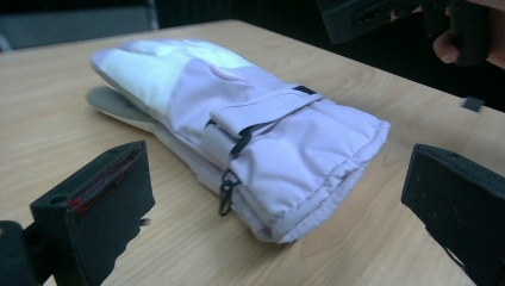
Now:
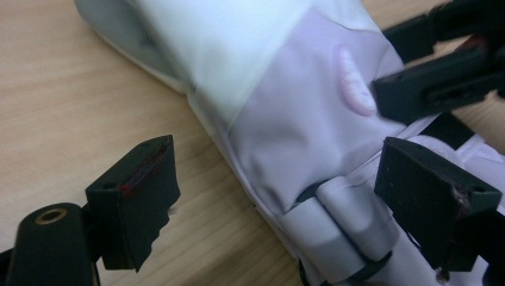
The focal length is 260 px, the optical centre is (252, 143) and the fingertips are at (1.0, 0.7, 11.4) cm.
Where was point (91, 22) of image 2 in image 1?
[95, 106]
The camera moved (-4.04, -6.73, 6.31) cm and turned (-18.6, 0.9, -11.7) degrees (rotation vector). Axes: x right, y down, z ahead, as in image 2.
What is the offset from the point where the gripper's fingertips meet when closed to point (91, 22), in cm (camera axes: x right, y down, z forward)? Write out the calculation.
Match in image 1: (95, 106)
Lens distortion: small
With the camera's turn undone = (95, 106) rotated by (18.6, -0.9, 11.7) degrees = (90, -26)
Shift in y = -26 − 22 = -48 px
Pixels from centre = -26 − 143 = -169 px
Depth = (focal length × move down − pixels from centre × move ahead) ÷ shift = (260 × (-6.73) − (-169) × 6.31) ÷ (-48) = (-1749.8 − (-1066.39)) ÷ (-48) = -683.41 ÷ (-48) = 14.2 cm
Right of the camera = (x − centre x) × depth ÷ focal length = (91 − 252) × 14.2 ÷ 260 = -8.8 cm
Down from the camera = (y − centre y) × depth ÷ focal length = (22 − 143) × 14.2 ÷ 260 = -6.6 cm
Offset = (right, down, depth) − fingertips = (-8.8, -6.6, 14.2) − (1.0, 0.7, 11.4) = (-9.8, -7.3, 2.8) cm
If I closed now, would that point be between the fingertips? no
